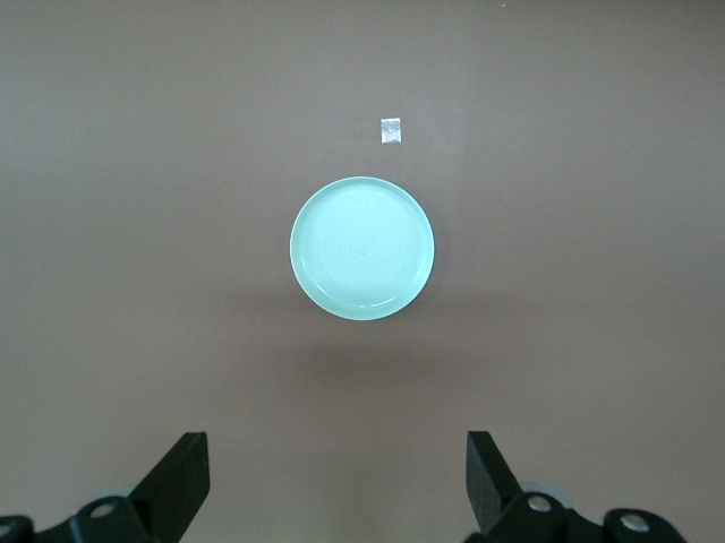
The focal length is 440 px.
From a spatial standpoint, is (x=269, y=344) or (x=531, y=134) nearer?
(x=531, y=134)

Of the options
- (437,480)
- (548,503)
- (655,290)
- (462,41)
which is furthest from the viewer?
(437,480)

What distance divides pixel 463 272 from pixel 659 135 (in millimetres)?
288

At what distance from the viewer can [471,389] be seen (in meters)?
0.598

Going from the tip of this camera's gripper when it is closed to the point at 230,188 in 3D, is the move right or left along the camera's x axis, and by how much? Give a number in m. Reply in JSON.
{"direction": "left", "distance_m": 0.165}

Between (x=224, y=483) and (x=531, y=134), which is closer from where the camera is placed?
(x=531, y=134)

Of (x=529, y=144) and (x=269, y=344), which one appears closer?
(x=529, y=144)

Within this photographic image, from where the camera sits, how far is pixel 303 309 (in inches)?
23.30

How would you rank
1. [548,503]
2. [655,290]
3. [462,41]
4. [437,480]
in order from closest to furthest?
1. [548,503]
2. [462,41]
3. [655,290]
4. [437,480]

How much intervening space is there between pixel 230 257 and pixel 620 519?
1.795 ft

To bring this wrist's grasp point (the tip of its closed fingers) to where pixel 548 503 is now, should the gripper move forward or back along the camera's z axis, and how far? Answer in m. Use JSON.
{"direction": "back", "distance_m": 0.061}

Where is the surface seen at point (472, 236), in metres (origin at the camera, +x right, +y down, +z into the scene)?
(0.137, -0.051, 0.564)

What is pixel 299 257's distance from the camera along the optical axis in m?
0.572

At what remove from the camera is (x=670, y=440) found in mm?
595

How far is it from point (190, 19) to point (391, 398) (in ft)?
1.805

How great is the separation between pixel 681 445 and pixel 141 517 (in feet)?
2.327

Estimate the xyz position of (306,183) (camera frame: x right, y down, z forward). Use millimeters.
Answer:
(-76, -119, 563)

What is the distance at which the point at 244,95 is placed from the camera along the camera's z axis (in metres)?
0.547

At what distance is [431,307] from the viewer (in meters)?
0.582

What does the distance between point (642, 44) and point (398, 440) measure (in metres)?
0.587

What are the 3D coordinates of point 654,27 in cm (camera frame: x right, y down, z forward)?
(33.7, -29.2, 51.0)

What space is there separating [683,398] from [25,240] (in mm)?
917

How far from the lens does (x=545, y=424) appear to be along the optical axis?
0.600 metres

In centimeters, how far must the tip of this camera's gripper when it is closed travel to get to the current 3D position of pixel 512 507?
7.5

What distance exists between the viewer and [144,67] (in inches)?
21.54

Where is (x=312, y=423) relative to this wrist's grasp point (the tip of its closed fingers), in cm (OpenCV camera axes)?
(-6.6, 14.6, 45.5)

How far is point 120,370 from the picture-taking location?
620 mm
